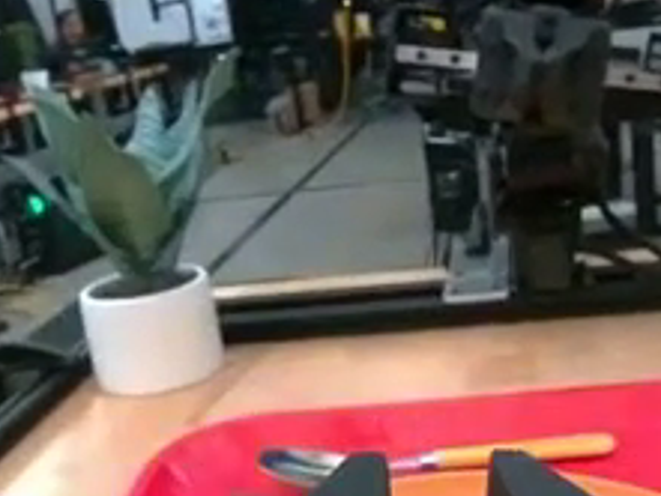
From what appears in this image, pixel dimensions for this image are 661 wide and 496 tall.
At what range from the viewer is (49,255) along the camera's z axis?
487.0 centimetres

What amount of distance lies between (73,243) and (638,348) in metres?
4.525

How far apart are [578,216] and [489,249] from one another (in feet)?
0.443

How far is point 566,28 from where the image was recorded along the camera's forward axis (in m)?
0.552

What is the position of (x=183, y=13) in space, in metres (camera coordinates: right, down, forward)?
(-0.841, -1.339, 5.767)

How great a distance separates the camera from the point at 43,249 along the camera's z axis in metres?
4.852

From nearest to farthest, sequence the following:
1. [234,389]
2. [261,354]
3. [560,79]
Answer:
[560,79], [234,389], [261,354]

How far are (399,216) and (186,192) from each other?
12.200 feet

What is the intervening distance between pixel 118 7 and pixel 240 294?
520.5 cm

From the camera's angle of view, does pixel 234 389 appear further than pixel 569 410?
Yes

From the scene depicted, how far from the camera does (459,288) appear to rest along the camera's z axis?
78.0 cm

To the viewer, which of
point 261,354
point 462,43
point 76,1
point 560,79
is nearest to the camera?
point 560,79

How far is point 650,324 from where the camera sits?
0.703 meters

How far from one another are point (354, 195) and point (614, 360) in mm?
4386

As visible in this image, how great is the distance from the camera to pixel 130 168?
656 millimetres

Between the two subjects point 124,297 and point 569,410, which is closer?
point 569,410

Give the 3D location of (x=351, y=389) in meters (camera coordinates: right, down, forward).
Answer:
(0.015, 0.098, 0.661)

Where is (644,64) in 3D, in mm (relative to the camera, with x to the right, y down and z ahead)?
(181, -105, 565)

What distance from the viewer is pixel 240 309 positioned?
82.7 cm

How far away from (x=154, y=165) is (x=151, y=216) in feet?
0.131

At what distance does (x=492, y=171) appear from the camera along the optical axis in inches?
28.99

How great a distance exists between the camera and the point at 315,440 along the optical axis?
1.845 feet
